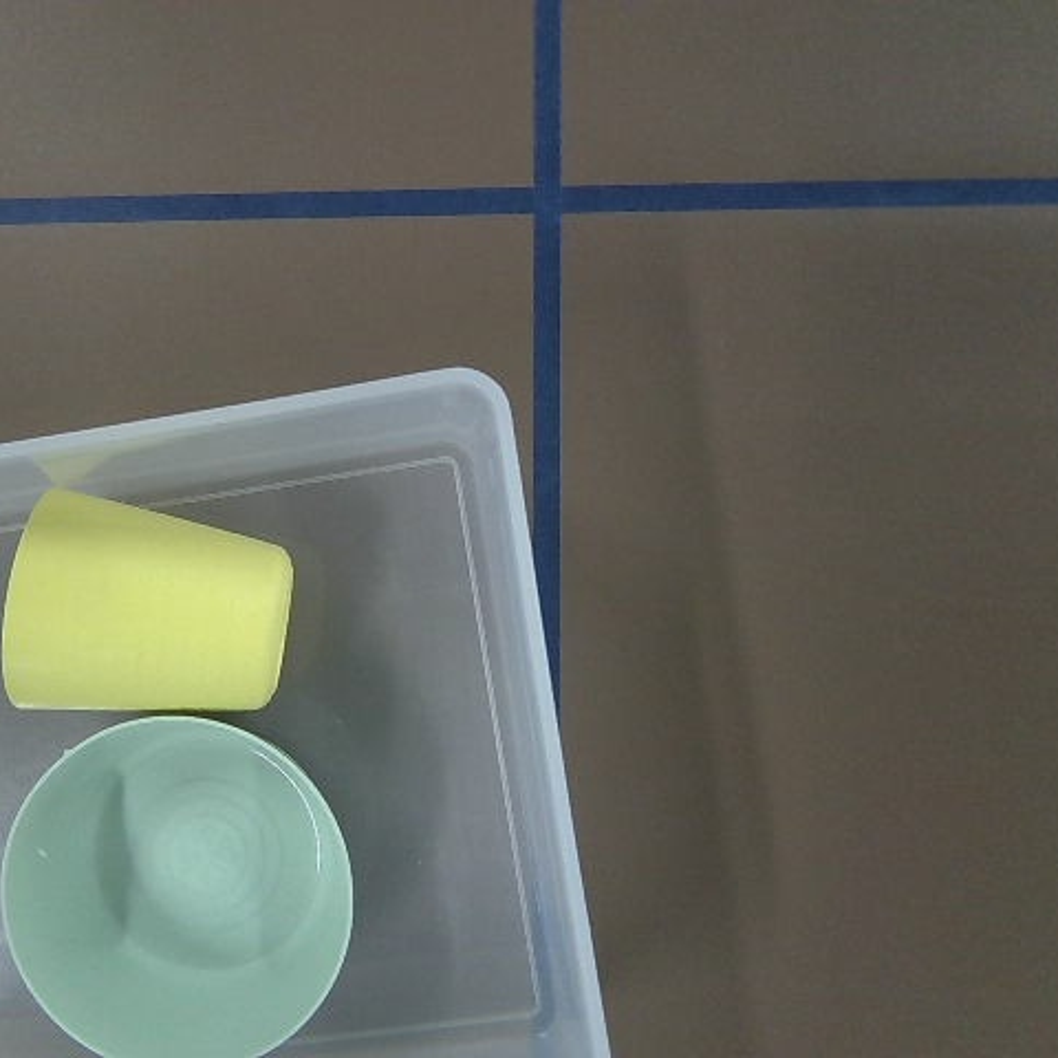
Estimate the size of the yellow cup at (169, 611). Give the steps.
Physical span ~ 9.1 cm
Edge pixels: (7, 594), (288, 624)
Apparent span = sqrt((288 - 7)**2 + (624 - 594)**2) = 283 px
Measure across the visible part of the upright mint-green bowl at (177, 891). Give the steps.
Physical span ~ 12.4 cm
Edge pixels: (1, 887), (351, 887)
Apparent span = 351 - 1 = 350 px
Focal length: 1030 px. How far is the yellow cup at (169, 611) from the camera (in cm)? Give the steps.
Distance = focal length * physical span / apparent span = 1030 * 9.1 / 283 = 33.1 cm
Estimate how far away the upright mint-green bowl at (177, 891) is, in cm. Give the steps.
Distance = focal length * physical span / apparent span = 1030 * 12.4 / 350 = 36.5 cm
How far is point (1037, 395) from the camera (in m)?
0.366
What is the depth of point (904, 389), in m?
0.370
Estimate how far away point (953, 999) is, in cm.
37.0
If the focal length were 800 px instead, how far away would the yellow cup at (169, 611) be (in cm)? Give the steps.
Distance = focal length * physical span / apparent span = 800 * 9.1 / 283 = 25.7 cm
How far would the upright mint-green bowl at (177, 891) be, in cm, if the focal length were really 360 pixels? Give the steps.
Distance = focal length * physical span / apparent span = 360 * 12.4 / 350 = 12.8 cm
